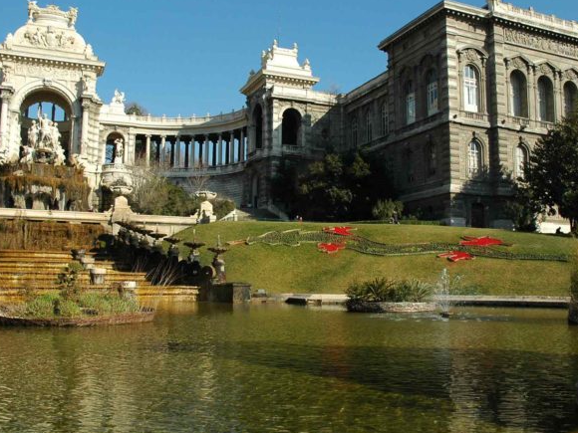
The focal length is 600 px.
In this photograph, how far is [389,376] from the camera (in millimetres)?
8309

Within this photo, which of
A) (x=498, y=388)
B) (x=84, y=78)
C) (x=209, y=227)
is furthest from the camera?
(x=84, y=78)

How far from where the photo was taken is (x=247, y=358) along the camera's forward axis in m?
9.80

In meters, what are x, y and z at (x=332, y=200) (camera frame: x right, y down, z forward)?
(4.12, -1.51, 56.52)

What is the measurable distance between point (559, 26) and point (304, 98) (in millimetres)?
29599

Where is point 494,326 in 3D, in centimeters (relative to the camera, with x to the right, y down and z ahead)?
(547, 294, 1566)

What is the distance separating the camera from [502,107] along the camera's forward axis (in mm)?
53204

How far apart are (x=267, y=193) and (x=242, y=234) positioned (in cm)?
3249

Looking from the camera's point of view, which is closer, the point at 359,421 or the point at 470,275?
the point at 359,421

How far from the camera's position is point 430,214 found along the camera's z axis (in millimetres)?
53385

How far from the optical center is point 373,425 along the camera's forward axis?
19.2ft

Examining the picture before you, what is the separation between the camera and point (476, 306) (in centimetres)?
2449

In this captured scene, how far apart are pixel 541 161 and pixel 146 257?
3134 centimetres

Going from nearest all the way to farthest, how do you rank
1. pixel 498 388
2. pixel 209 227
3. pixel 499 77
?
pixel 498 388, pixel 209 227, pixel 499 77

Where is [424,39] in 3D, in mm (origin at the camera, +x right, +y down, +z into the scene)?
(12627, -16571, 55609)

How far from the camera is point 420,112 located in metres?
56.3

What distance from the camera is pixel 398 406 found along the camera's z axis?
662 centimetres

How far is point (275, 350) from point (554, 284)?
22826 mm

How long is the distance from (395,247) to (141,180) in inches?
1478

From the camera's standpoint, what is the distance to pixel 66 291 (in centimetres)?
1461

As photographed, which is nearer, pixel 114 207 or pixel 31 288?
pixel 31 288

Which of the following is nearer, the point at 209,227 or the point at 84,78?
the point at 209,227

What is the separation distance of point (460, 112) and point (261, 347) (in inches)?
1786
